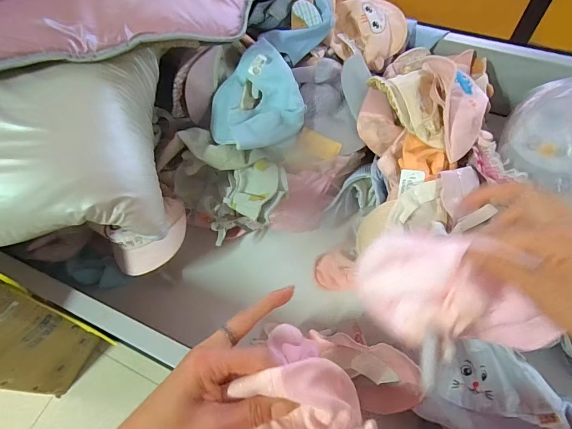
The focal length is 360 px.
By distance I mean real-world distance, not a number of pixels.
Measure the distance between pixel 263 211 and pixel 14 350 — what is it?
2.934 feet

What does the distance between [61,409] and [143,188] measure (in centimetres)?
118.8

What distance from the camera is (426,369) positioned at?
28.2 cm

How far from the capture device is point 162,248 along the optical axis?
1.900 feet

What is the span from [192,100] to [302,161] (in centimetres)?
21.5

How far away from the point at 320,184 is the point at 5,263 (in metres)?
0.513

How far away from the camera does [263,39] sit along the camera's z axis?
23.52 inches

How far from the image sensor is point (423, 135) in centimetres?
57.1

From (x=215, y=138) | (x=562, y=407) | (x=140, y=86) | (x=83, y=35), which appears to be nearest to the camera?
(x=562, y=407)

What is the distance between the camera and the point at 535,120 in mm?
559

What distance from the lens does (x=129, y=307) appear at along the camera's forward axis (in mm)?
649

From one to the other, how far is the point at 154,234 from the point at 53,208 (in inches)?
4.75

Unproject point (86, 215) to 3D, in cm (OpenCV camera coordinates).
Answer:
(-24.4, 0.2, 43.5)

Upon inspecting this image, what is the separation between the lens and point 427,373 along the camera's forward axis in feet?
0.923

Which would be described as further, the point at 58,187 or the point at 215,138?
the point at 215,138

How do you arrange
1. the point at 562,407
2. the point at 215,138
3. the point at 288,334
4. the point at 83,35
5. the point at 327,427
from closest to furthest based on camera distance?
the point at 327,427, the point at 288,334, the point at 562,407, the point at 83,35, the point at 215,138

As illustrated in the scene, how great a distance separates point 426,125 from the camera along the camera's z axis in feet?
1.878

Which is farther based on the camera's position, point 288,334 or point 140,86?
point 140,86

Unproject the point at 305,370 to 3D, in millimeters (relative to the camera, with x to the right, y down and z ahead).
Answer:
(14, 113, 257)

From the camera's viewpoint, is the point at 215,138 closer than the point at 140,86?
No

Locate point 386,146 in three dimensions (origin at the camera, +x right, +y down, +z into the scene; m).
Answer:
(0.168, -0.115, 0.600)

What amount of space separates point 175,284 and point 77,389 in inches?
36.24

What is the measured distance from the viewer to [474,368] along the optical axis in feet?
1.559
